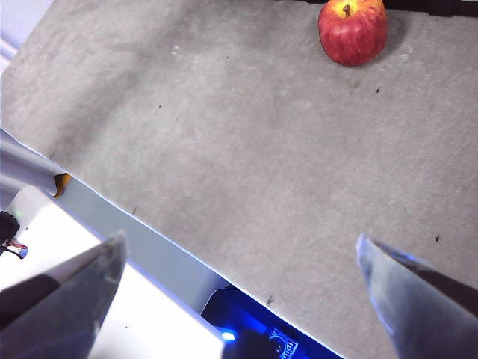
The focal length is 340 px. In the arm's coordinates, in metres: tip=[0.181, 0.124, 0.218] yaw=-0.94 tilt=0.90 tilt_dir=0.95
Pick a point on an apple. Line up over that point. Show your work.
Apple: at (352, 25)
Spot straight below the gripper: (326, 304)
Offset right in the picture ≈ 0.062 m
Offset up in the picture ≈ 0.248 m
Picture right, in the arm's axes = (cos(yaw), sin(yaw)) = (cos(-0.94), sin(-0.94)) = (0.590, -0.808)
Picture up, in the arm's axes = (-sin(yaw), cos(yaw)) = (0.808, 0.590)
Move = offset right · picture right + offset up · picture up = 0.062 · (0.590, -0.808) + 0.248 · (0.808, 0.590) = (0.237, 0.096) m
New position = tip + move = (0.181, 0.124) + (0.237, 0.096) = (0.418, 0.220) m
Length of the move = √(0.237² + 0.096²) = 0.256 m
Already lined up (within 0.02 m)? 0.256 ≥ 0.02, so no
